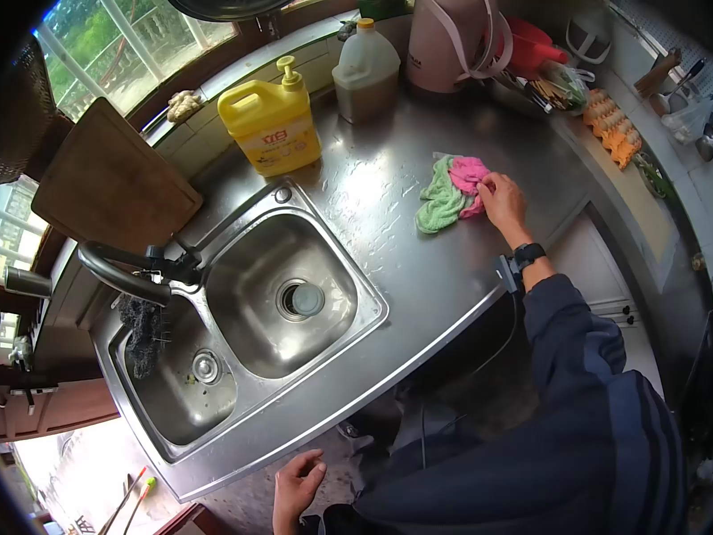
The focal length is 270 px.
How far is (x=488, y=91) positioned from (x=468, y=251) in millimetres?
487

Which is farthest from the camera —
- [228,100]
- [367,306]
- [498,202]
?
[367,306]

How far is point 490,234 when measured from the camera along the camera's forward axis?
1.789ft

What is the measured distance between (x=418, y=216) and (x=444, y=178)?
10.4 centimetres

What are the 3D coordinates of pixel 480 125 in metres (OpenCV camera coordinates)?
(0.374, -0.445, 0.700)

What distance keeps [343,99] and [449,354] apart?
38.35 inches

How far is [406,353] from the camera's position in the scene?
47.4 cm

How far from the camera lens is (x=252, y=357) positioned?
0.598m

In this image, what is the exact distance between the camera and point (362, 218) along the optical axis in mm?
527

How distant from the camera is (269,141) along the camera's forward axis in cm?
42.7

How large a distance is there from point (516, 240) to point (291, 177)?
455mm

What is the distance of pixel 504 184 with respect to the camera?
427 millimetres

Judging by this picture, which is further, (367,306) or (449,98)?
(449,98)

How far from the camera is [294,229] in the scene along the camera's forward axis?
64.0cm

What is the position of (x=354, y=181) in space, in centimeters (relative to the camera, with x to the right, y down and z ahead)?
(-0.5, -17.8, 54.9)

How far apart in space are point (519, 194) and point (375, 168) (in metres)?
0.298

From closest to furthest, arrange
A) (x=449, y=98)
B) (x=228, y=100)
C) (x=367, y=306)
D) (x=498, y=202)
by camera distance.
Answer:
(x=228, y=100)
(x=498, y=202)
(x=367, y=306)
(x=449, y=98)

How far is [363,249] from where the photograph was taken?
0.513 meters

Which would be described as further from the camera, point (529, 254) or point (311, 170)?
point (311, 170)

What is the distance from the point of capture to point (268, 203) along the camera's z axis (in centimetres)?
57.0

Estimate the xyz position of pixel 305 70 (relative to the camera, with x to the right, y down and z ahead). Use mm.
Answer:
(-120, -429, 478)

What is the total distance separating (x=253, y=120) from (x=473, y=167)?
42.0 cm
